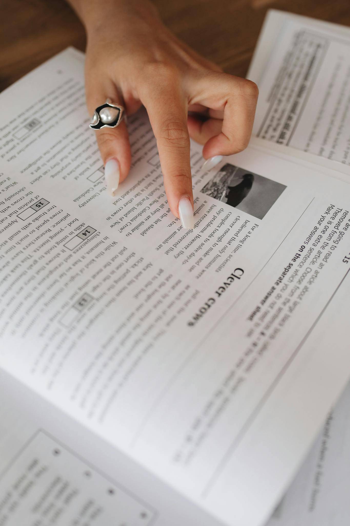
At what distance from the camera does the silver ring at (107, 115) appear?
A. 0.542m B. 0.123m C. 0.058m D. 0.258m
Answer:
D
